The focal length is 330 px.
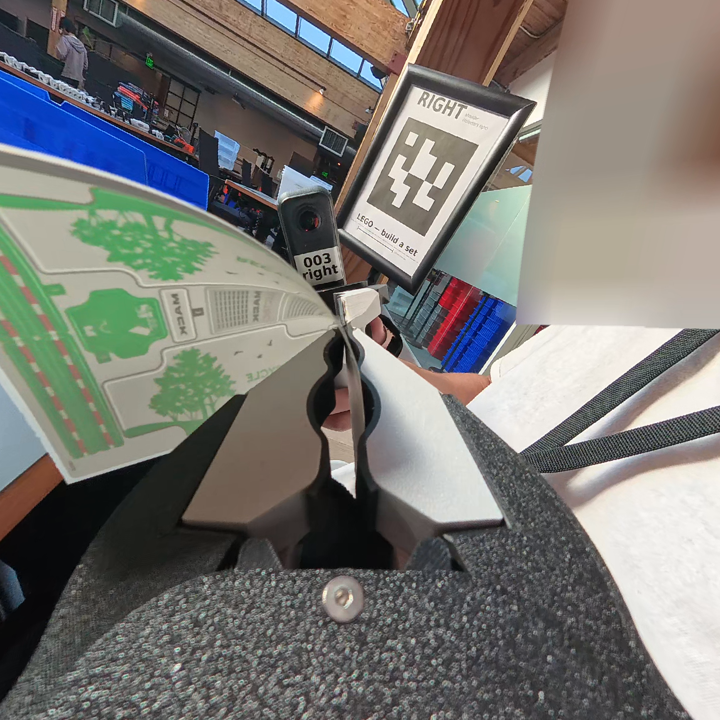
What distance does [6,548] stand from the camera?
0.799ft

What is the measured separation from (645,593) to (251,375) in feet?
0.560

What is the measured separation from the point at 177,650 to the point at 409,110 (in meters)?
0.731

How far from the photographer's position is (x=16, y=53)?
2600mm

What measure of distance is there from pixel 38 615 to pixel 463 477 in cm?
30.4

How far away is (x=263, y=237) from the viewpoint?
2.885 meters

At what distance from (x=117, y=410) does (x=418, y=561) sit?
0.351ft

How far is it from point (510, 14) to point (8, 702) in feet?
3.391

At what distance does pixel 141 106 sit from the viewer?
13.609 ft

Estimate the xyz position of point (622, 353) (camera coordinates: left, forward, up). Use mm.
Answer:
(-164, 217, 4)

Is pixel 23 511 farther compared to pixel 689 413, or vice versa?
pixel 689 413

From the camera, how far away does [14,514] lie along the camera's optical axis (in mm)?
129

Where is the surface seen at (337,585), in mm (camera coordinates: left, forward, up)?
(4, 51, -35)

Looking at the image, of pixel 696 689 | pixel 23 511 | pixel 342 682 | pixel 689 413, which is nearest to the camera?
pixel 342 682

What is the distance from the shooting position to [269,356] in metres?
0.137

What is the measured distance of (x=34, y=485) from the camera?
13.6cm

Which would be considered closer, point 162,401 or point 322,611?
point 322,611

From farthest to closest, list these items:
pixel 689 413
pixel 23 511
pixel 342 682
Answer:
pixel 689 413
pixel 23 511
pixel 342 682

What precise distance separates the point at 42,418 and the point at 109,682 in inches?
3.48

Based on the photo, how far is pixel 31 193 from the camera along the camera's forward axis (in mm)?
75

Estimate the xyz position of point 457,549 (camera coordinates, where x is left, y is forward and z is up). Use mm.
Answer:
(-17, 60, -34)

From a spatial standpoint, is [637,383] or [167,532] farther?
[637,383]

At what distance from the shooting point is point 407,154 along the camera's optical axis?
599 mm
